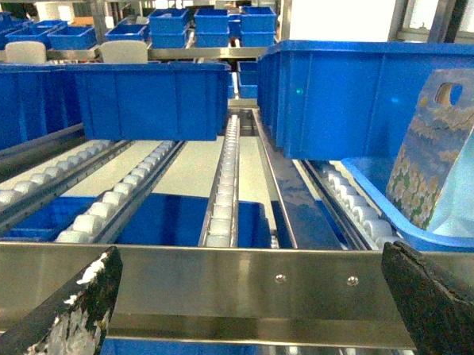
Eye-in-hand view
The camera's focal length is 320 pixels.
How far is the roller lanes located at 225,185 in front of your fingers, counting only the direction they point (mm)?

320 millimeters.

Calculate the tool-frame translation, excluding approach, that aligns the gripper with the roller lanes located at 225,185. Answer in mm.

Left 10 millimeters / down 168 millimeters.

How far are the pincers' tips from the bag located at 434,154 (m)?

0.273 meters.

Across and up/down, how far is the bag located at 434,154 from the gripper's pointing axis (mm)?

Right 186 millimeters / down 57 millimeters.

